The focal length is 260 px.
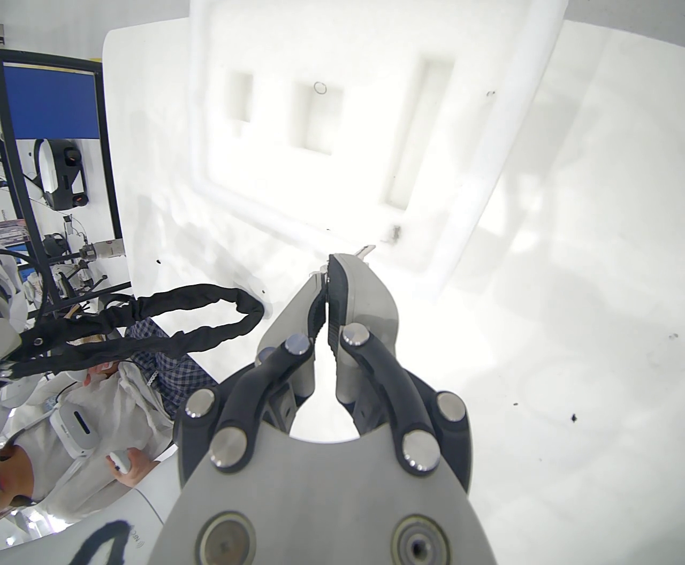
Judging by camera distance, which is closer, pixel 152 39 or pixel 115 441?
pixel 152 39

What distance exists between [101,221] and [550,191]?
3734 millimetres

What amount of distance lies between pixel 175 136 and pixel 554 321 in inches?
19.42

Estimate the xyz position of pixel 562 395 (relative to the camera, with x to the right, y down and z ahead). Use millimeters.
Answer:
(186, 98, 187)

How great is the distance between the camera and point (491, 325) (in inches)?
8.03

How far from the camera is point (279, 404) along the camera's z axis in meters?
0.075

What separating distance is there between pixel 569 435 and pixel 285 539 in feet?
0.883

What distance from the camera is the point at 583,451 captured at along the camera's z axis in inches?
7.39

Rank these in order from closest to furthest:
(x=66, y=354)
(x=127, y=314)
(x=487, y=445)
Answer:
(x=66, y=354), (x=487, y=445), (x=127, y=314)

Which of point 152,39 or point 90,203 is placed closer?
point 152,39

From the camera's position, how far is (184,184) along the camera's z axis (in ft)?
1.265

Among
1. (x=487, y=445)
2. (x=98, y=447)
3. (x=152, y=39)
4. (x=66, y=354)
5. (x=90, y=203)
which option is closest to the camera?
(x=66, y=354)

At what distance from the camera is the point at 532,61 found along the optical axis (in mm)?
117

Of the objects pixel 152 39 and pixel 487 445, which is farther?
pixel 152 39

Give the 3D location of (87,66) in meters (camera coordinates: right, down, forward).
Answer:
(-0.686, -0.589, 0.651)

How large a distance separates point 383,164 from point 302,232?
0.091 m

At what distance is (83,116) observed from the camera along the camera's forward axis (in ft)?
5.158

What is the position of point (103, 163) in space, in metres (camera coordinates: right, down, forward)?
(-1.017, -0.493, 1.097)

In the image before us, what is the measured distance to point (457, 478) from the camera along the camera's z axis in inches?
2.18

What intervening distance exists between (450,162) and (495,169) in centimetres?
2.8

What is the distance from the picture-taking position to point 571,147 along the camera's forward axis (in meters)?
0.144

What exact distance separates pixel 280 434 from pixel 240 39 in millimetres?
296

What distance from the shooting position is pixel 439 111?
0.153 meters
